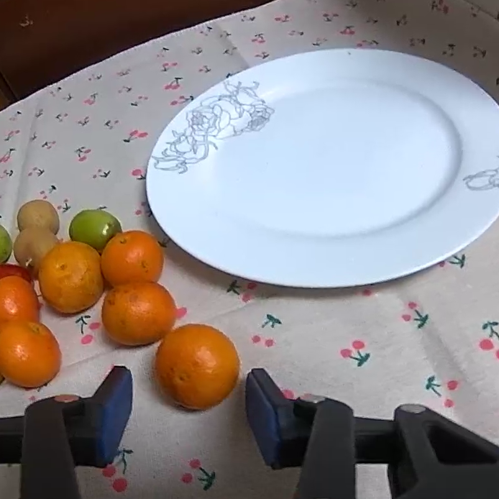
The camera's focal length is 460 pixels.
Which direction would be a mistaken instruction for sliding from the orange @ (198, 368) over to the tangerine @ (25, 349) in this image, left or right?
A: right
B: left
A
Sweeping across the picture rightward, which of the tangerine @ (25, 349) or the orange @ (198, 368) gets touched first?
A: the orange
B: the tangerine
B
